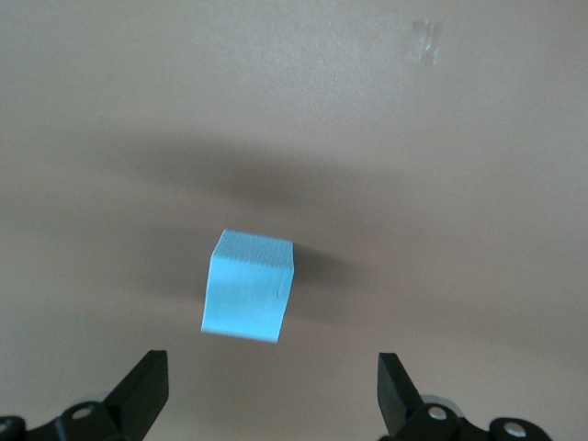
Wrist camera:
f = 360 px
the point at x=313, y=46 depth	26 centimeters
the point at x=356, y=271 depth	32 centimeters
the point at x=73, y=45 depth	25 centimeters
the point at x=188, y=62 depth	26 centimeters
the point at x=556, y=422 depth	40 centimeters
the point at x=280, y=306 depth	26 centimeters
